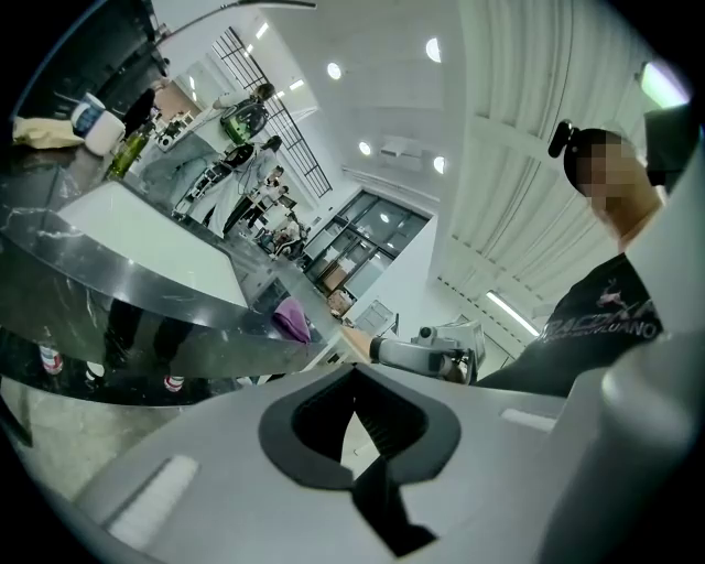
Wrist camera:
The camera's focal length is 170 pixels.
* **the cloth at column 292, row 321 depth (from camera):** 0.44 metres.
* **camera range to the spot at pixel column 501, row 278:** 2.19 metres.
* **closer to viewer the spot at pixel column 289, row 343 vs the spot at pixel column 473, row 260:** The spot at pixel column 289, row 343.
* **the spot at pixel column 457, row 230 observed depth:** 2.30 metres.
* **extra depth of the spot at pixel column 382, row 198 over the spot at pixel column 362, row 280:** 0.79 metres.
